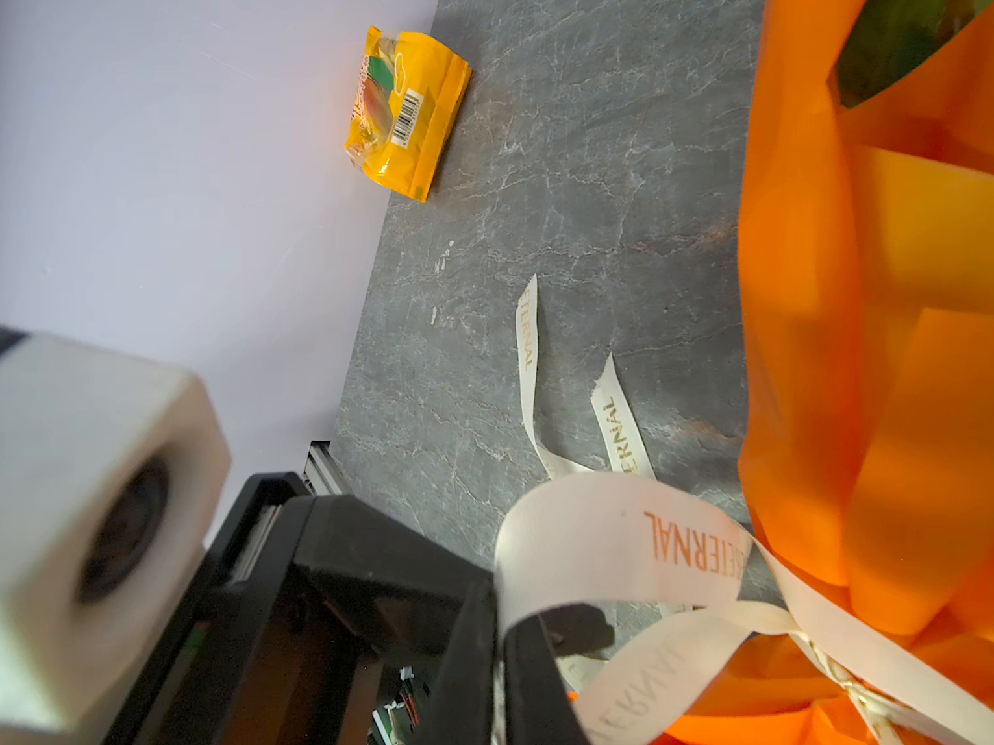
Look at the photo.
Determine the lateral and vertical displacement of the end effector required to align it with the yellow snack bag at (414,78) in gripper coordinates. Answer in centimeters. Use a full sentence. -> Aligning the claw with the yellow snack bag at (414,78) in gripper coordinates takes 7.2 centimeters to the left and 11.9 centimeters up.
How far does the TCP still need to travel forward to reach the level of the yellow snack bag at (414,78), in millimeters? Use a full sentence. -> The fingertips would draw even with the yellow snack bag at (414,78) after a forward move of 412 millimeters.
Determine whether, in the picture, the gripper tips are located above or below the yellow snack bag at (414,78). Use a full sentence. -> The gripper tips appear below the yellow snack bag at (414,78) in the picture.
